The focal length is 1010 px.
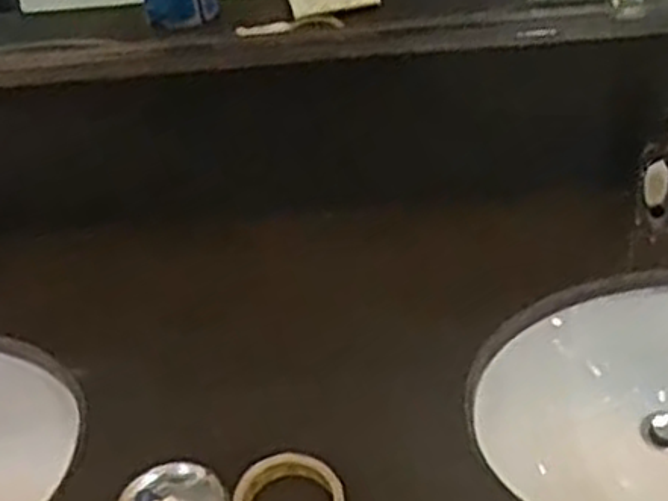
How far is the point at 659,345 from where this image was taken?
3.515 ft

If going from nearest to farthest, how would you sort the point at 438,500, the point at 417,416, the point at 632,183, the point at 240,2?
1. the point at 438,500
2. the point at 417,416
3. the point at 632,183
4. the point at 240,2

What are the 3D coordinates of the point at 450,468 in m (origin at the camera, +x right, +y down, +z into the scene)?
(0.099, 0.185, 0.847)

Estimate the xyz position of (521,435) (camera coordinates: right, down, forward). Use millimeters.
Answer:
(183, 180, 971)

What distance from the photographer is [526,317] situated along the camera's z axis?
0.970m

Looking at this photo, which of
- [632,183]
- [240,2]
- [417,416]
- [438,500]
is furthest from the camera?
[240,2]

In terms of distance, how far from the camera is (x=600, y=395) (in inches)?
41.14

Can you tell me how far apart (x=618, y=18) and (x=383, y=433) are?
52.6cm

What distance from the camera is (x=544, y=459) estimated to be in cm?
98.0

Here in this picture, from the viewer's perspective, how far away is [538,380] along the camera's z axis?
0.997m

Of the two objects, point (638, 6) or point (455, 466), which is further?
point (638, 6)

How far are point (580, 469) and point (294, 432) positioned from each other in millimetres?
301

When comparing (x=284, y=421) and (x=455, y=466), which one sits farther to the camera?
(x=284, y=421)

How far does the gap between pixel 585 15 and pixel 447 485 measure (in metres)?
0.553

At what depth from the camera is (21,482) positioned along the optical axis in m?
1.140

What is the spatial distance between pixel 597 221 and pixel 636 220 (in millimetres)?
42

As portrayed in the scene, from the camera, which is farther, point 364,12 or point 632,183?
point 364,12

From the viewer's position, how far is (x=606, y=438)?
103.6 cm

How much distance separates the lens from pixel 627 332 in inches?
42.17

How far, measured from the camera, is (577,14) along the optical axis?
109.3 centimetres

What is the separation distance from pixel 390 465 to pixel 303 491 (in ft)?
0.260

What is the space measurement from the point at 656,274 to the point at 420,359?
10.09 inches

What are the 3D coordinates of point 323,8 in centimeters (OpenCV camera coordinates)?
(-1.5, -36.4, 152.3)
